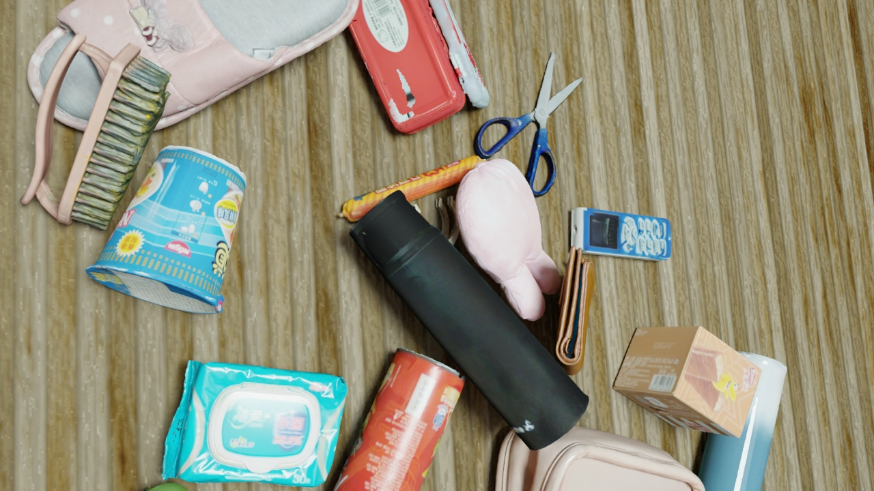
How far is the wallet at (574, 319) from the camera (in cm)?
60.0
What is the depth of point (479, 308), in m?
0.516
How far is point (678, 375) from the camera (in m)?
0.616
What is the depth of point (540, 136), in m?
0.664
